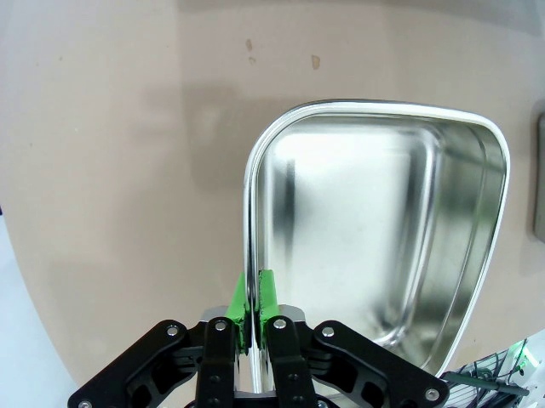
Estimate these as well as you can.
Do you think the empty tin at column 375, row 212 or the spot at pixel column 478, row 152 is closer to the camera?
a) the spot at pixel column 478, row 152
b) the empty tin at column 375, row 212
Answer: a
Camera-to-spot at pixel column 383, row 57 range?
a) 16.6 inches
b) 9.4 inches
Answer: b
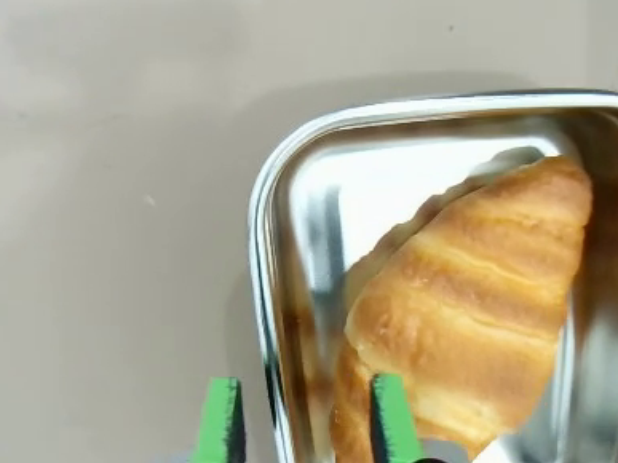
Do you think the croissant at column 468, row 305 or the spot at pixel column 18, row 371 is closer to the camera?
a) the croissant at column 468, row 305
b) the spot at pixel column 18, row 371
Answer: a
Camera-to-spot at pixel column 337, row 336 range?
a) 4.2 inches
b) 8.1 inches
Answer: b
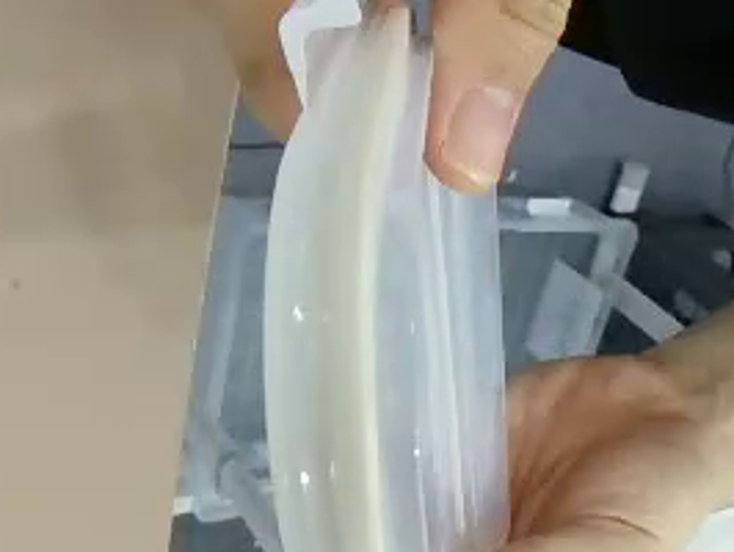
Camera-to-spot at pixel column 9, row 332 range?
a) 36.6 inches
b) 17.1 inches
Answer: b
